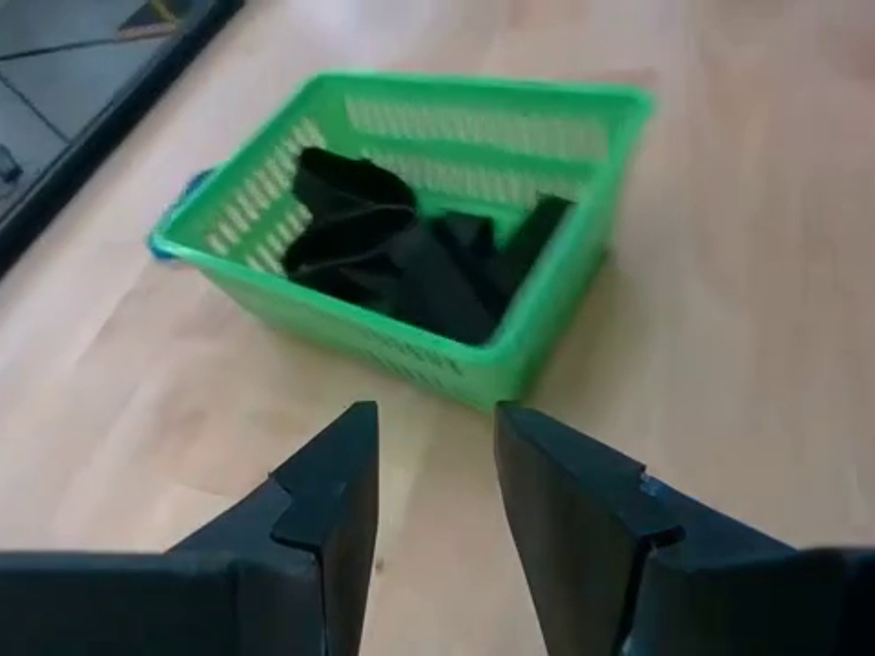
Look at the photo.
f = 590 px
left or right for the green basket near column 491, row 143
Right
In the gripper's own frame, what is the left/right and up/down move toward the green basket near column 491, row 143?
3.2 cm right, then 4.7 cm up
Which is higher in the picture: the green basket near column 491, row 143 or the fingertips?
The green basket near column 491, row 143
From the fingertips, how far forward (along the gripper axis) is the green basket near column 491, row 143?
14.1 cm
